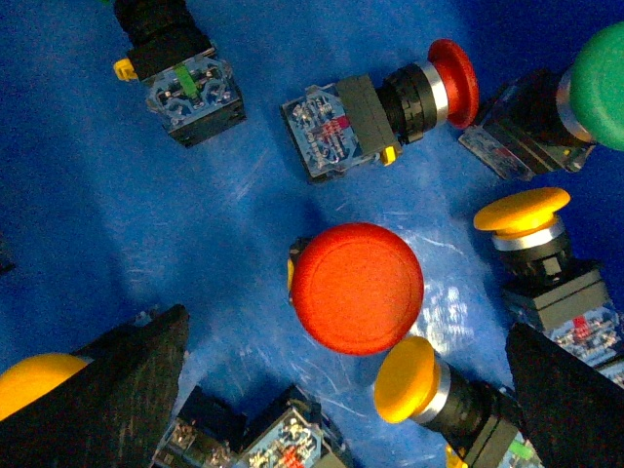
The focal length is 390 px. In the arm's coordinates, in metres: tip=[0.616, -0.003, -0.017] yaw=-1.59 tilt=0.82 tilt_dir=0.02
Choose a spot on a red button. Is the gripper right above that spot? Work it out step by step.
Red button: pixel (356, 287)
Going straight down, the gripper lands at: (344, 322)
Error right in the picture ~ 0.003 m
Error up in the picture ~ 0.010 m
Picture right, in the arm's axes = (cos(yaw), sin(yaw)) = (cos(-1.59), sin(-1.59)) = (-0.019, -1.000)
Picture up, in the arm's axes = (-sin(yaw), cos(yaw)) = (1.000, -0.019)
Move = error right * picture right + error up * picture up = 0.003 * (-0.019, -1.000) + 0.010 * (1.000, -0.019) = (0.010, -0.003) m
Target = tip + move = (0.616, -0.003) + (0.010, -0.003) = (0.626, -0.006) m
Length of the move = sqrt(0.010**2 + (-0.003)**2) = 0.010 m
Lined up (within 0.02 m)? 0.010 < 0.02, so yes
